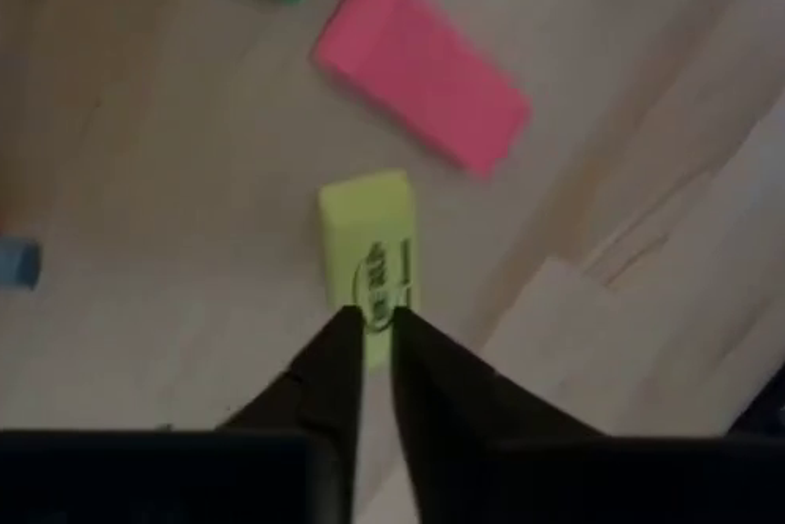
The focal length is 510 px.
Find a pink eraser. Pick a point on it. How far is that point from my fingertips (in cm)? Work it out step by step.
Where the fingertips would meet: pixel (381, 334), depth ≈ 11.0 cm
Pink eraser: pixel (423, 90), depth ≈ 10.7 cm
Forward = object depth - fingertip depth = 10.7 - 11.0 = -0.3 cm
Right of the fingertips ≈ 0.9 cm
Down from the fingertips ≈ -5.1 cm
Distance = √(forward² + right² + down²) = √((-0.3)² + 0.9² + (-5.1)²) = 5.2 cm
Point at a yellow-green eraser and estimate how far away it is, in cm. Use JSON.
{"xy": [368, 248], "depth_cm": 12.1}
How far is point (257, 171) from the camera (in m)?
0.103
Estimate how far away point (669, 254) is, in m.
0.173
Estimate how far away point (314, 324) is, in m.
0.127
